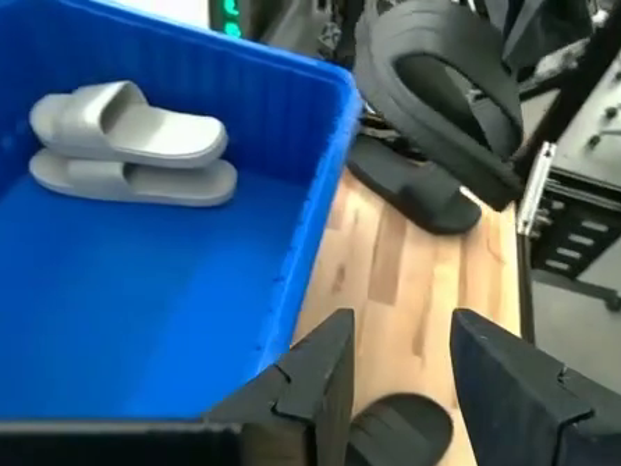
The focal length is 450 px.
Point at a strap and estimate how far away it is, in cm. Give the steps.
Location: (99, 102)
Edge pixels: (73, 145), (122, 81)
Span in pixels = √((122 - 73)² + (145 - 81)²) = 81 px
Actual span ≈ 10.1 cm
Depth = focal length · actual span / span in pixels = 450 · 10.1 / 81 = 56.1 cm
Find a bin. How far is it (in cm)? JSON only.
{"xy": [112, 308], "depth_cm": 52.3}
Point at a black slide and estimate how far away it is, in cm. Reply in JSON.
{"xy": [400, 431], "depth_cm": 46.2}
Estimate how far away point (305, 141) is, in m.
0.626
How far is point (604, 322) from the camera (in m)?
1.749
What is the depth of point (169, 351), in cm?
51.1
